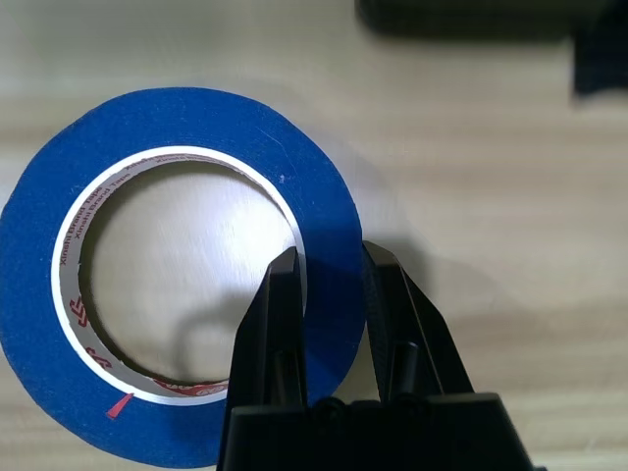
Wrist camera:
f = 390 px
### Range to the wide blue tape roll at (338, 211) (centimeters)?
13.2

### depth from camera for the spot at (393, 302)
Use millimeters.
99

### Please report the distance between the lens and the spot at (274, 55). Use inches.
6.4

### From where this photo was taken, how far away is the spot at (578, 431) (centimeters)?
16.9

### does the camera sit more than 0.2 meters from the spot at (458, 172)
no

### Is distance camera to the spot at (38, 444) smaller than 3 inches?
no

